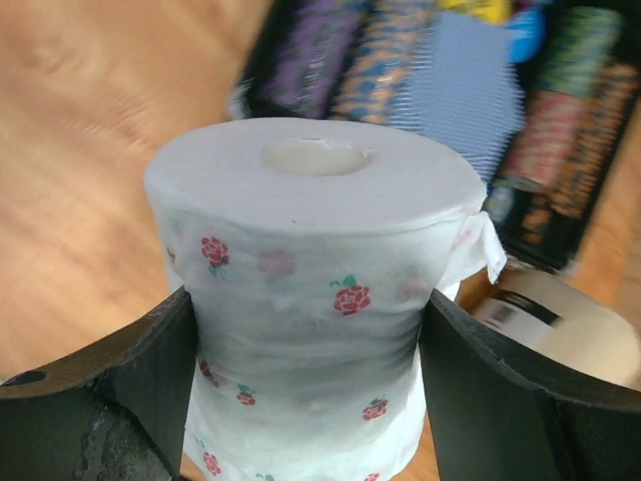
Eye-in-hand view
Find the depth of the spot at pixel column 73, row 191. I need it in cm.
25.8
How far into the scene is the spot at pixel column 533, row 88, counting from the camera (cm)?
33.3
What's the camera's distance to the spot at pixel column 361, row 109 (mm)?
265
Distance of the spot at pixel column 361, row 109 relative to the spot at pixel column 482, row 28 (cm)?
11.9
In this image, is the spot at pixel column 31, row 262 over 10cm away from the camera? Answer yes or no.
yes
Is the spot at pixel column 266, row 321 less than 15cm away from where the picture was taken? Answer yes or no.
yes
